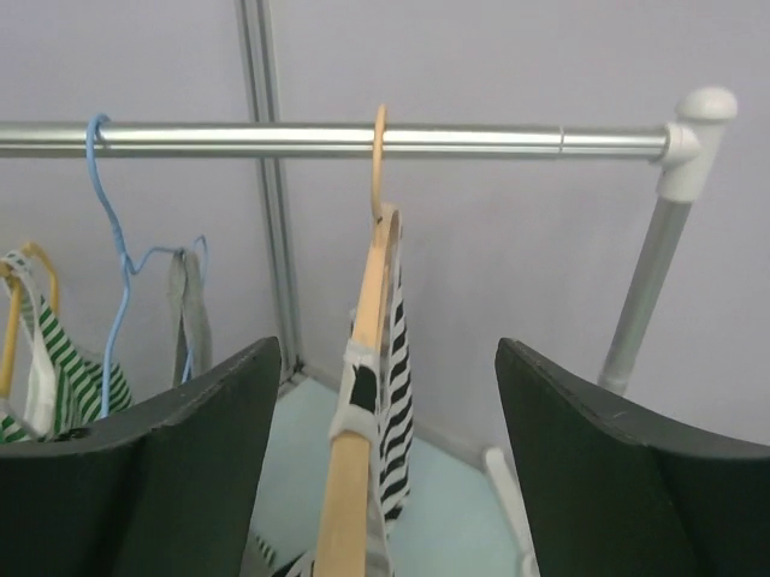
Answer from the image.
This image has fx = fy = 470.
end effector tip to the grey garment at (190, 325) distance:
331 millimeters
